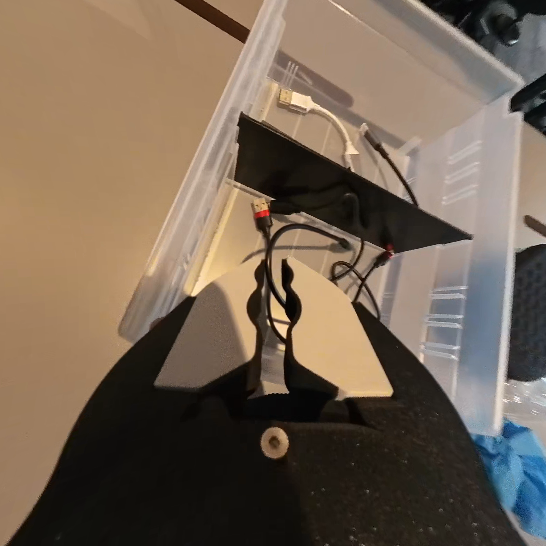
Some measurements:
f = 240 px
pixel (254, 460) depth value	0.047 m
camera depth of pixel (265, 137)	0.157 m
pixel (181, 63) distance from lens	0.230 m
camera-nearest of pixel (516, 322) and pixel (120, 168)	pixel (120, 168)
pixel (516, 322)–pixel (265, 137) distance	0.325 m
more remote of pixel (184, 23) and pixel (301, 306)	pixel (184, 23)
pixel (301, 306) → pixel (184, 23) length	0.311 m
